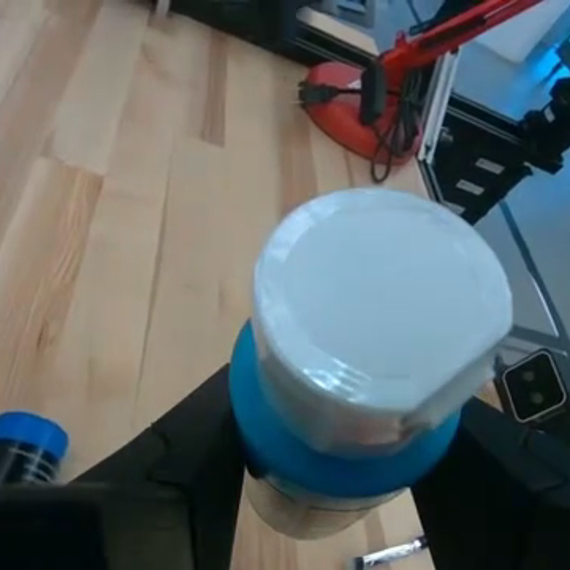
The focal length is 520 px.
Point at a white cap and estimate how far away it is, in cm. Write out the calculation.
Position in the image: (383, 315)
Opposite edges: (254, 321), (512, 321)
Span in the image = 512 − 254 = 258 px
Real span ≈ 2.6 cm
Depth = focal length × real span / span in the image = 520 × 2.6 / 258 = 5.2 cm
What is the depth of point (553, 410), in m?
0.357
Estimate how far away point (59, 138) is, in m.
0.362
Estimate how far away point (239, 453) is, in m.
0.082
